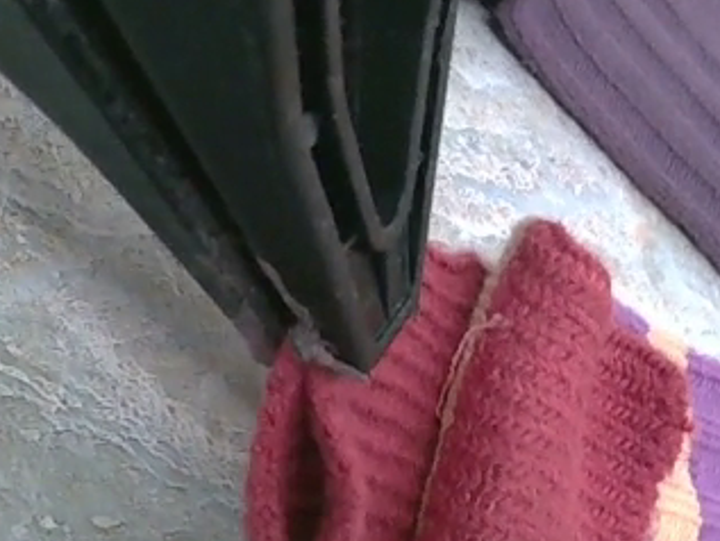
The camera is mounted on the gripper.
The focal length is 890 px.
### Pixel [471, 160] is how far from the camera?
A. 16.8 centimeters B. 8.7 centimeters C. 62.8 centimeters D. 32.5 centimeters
A

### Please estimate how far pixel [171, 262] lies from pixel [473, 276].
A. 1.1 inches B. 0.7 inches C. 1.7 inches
C

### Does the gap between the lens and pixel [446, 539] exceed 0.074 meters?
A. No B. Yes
B

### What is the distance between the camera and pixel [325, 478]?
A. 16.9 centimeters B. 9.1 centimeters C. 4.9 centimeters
B

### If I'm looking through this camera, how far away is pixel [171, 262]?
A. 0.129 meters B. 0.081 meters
A

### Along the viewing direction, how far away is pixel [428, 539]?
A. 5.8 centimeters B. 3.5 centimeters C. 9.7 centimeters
C

